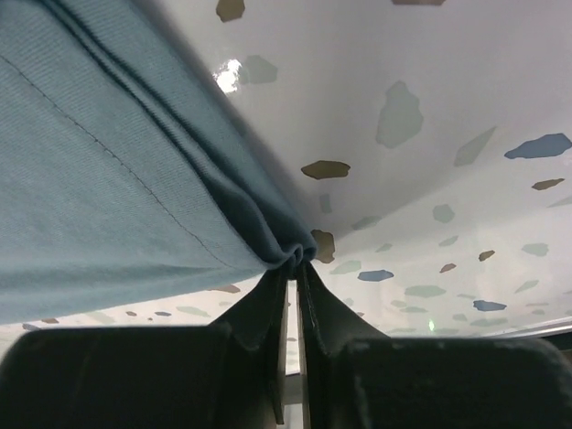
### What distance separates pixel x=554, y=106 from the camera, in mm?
Estimated at 84 mm.

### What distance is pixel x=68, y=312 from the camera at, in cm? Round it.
Its depth is about 20 cm.

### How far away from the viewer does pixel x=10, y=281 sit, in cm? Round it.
Around 17 cm.

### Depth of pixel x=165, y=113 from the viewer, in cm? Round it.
9 cm, roughly.

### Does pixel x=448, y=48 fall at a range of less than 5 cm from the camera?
No.

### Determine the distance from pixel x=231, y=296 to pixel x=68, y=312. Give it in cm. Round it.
Around 9 cm, point to point.

